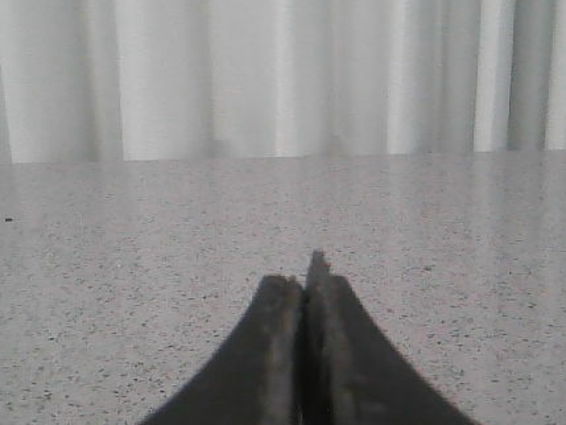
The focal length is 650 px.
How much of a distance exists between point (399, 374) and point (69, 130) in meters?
0.743

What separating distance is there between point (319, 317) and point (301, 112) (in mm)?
661

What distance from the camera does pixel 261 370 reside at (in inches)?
3.33

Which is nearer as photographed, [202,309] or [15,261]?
[202,309]

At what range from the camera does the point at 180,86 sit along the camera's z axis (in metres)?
0.742

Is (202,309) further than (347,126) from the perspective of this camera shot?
No

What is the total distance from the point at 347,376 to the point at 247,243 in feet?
1.346

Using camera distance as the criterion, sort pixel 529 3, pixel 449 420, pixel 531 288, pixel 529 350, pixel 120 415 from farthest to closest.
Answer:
pixel 529 3, pixel 531 288, pixel 529 350, pixel 120 415, pixel 449 420

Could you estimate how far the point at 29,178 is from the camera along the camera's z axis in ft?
2.313

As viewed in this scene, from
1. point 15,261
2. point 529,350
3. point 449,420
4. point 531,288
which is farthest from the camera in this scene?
point 15,261

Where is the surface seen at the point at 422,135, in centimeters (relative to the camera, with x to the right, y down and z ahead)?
(16.7, -9.2, 76.1)

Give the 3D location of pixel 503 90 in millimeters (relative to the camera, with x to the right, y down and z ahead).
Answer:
(257, -142, 742)

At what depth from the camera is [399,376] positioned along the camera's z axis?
84 millimetres

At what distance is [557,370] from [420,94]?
48.0cm

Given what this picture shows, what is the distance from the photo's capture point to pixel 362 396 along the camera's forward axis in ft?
0.256

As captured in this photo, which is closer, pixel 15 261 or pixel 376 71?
pixel 15 261

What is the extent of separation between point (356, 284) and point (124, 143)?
17.30 inches

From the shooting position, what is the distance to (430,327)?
35.8 centimetres

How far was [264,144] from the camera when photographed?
2.535 feet

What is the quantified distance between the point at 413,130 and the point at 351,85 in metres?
0.091

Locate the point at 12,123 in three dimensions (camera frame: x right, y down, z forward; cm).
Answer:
(-30.7, -10.2, 74.8)

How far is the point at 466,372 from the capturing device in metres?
0.315

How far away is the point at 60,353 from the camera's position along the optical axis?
0.351 m
